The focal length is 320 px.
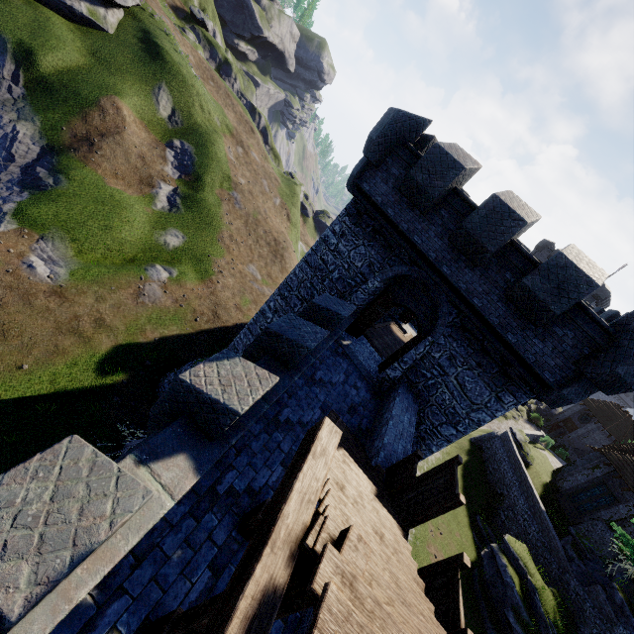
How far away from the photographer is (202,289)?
25656 mm

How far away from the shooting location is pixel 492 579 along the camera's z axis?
22.4 meters

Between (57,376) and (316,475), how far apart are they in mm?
18263

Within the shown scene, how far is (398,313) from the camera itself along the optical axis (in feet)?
69.1

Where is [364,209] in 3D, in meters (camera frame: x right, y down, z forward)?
(1.86, -4.24, 12.51)

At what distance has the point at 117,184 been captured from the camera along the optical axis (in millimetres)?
27688

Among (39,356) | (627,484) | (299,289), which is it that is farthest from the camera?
(627,484)

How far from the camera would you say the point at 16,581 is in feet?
8.56

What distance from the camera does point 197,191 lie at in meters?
32.8

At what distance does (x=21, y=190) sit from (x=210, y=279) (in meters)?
14.2

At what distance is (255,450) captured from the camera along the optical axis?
7234mm

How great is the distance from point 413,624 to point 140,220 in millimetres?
31017

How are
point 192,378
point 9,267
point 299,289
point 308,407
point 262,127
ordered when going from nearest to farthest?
point 192,378
point 308,407
point 299,289
point 9,267
point 262,127

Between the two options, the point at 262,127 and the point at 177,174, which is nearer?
the point at 177,174

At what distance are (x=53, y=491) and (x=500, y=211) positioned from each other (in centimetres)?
1143

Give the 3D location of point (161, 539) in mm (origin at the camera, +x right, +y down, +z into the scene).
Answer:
(-2476, 3552, 5062)

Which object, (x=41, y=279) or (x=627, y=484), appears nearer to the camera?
(x=41, y=279)

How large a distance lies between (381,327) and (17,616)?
16519 millimetres

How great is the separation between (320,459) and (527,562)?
2936cm

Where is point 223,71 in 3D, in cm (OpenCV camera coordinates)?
(-1573, -4119, 5325)

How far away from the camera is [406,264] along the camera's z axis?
12.1m

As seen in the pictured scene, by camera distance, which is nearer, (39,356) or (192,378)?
(192,378)

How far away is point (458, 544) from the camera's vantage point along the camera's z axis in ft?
81.5
